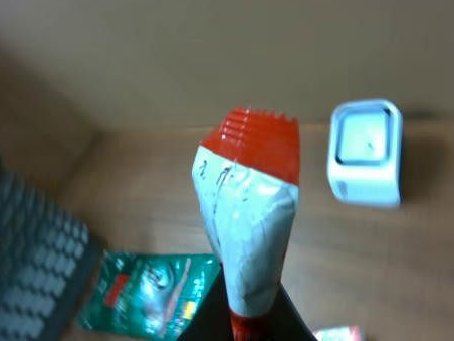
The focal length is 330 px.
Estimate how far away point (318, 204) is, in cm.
49.8
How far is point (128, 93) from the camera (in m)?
0.76
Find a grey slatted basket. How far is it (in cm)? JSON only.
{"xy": [15, 250], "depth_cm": 52.9}
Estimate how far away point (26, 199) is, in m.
0.54
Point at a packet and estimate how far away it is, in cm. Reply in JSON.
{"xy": [152, 289], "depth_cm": 52.2}
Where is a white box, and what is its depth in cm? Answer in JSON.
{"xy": [366, 134], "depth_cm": 43.9}
